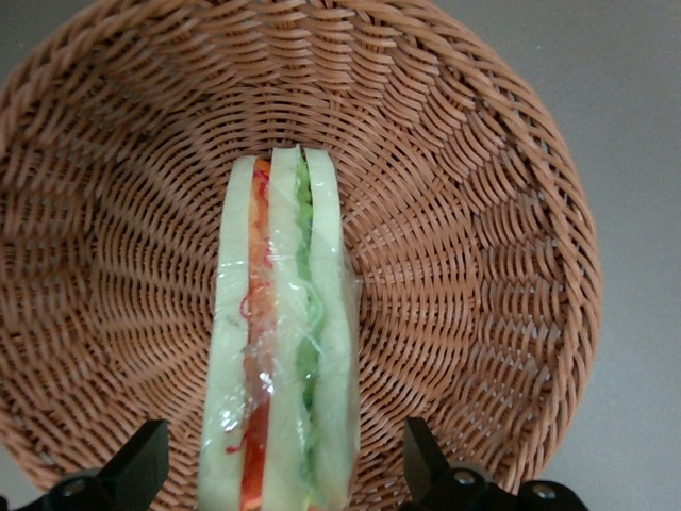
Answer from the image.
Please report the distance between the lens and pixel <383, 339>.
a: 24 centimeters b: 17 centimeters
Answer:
a
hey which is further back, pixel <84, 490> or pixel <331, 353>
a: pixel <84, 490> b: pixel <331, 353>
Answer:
b
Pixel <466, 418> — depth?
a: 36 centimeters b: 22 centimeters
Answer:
b
